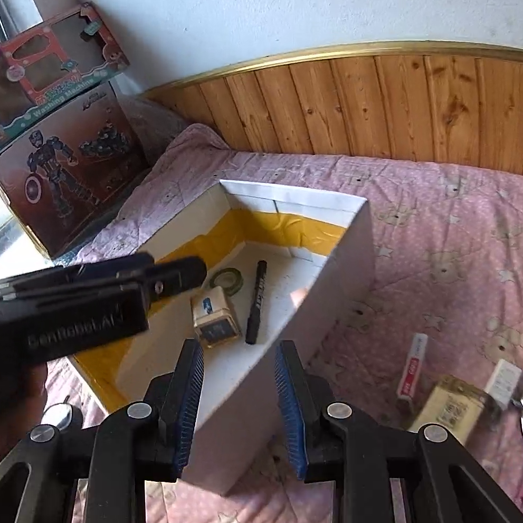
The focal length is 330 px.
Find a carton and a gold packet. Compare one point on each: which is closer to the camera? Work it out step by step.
Carton: at (216, 319), depth ≈ 36.2 cm
Gold packet: at (452, 406), depth ≈ 21.4 cm
Comparison: 21.4 < 36.2
Closer to the camera: gold packet
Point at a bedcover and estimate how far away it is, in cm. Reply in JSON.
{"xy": [501, 276], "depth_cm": 30.1}
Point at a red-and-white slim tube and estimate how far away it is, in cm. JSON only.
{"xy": [411, 370], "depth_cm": 24.5}
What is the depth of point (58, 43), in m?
0.671
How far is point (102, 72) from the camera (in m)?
0.772
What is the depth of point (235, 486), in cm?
25.4
